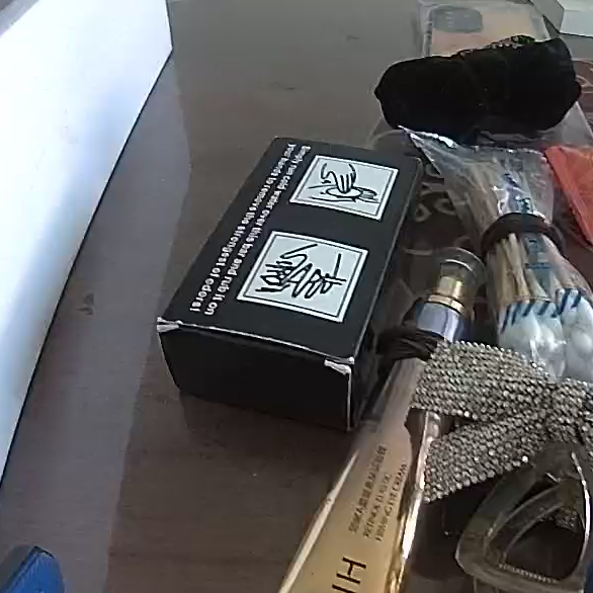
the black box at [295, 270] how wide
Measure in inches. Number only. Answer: 2.3
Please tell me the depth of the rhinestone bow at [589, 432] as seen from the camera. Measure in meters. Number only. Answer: 0.124
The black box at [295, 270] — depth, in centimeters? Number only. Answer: 18.1
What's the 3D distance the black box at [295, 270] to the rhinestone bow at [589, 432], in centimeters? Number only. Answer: 9.6
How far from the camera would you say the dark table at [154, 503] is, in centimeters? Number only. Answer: 17.4
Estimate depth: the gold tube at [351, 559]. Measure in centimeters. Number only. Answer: 15.4
